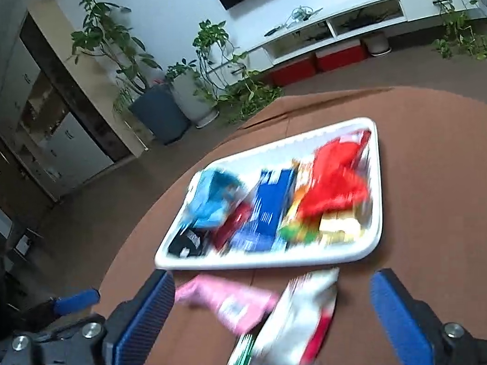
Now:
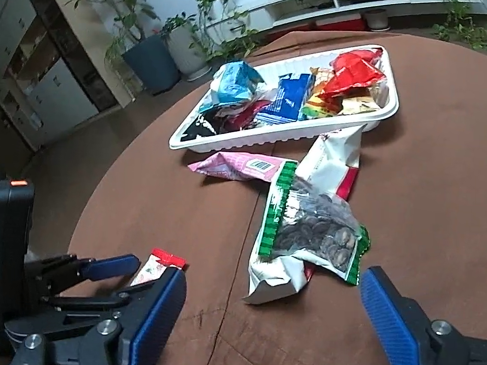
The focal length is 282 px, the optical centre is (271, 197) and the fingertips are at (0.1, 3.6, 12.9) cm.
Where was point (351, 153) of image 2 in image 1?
[323, 303]
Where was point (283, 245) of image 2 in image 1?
out of view
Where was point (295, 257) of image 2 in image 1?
out of view
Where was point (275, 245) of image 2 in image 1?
out of view
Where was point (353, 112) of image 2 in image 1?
[330, 241]
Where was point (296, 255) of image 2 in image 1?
out of view
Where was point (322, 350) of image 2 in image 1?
out of view
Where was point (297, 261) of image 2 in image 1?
out of view
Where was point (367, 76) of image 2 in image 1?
[346, 189]
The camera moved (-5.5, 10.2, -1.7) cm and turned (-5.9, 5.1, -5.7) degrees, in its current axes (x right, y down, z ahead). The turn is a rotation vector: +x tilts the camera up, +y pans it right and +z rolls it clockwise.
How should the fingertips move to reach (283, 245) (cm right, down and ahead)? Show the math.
In image 1: out of view, so can't triangulate
Depth by eye ~ 18.4 cm
Right of the camera = (x - centre x) * depth / focal length = (283 - 271) * 18.4 / 282 = 0.8 cm
Down from the camera = (y - centre y) * depth / focal length = (245 - 197) * 18.4 / 282 = 3.1 cm
From the fingertips = (right, down, depth) - fingertips = (0.8, 3.1, 18.4) - (0.1, 3.6, 12.9) = (0.7, -0.5, 5.5) cm
Between the fingers? no
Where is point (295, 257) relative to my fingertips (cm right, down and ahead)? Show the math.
In image 1: out of view, so can't triangulate
Depth by eye ~ 18.4 cm
Right of the camera = (x - centre x) * depth / focal length = (295 - 271) * 18.4 / 282 = 1.6 cm
Down from the camera = (y - centre y) * depth / focal length = (257 - 197) * 18.4 / 282 = 3.9 cm
From the fingertips = (right, down, depth) - fingertips = (1.6, 3.9, 18.4) - (0.1, 3.6, 12.9) = (1.5, 0.3, 5.5) cm
Between the fingers? no
